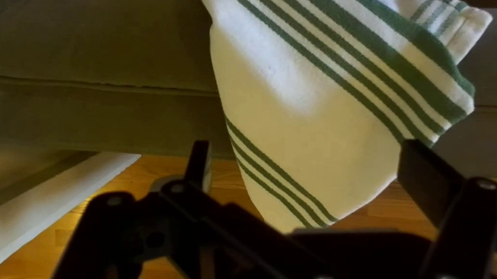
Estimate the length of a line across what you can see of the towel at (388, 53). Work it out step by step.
Real size ≈ 22.0 cm
Edge pixels: (218, 90), (481, 34)
Apparent size = √((481 - 218)² + (90 - 34)²) = 269 px
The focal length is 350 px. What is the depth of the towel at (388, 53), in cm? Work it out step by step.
Distance = focal length · real size / apparent size = 350 · 22.0 / 269 = 28.6 cm
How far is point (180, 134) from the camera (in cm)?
33.8
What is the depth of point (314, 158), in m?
0.29
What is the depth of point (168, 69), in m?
0.31
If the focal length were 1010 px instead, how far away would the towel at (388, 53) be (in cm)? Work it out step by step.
Distance = focal length · real size / apparent size = 1010 · 22.0 / 269 = 82.6 cm
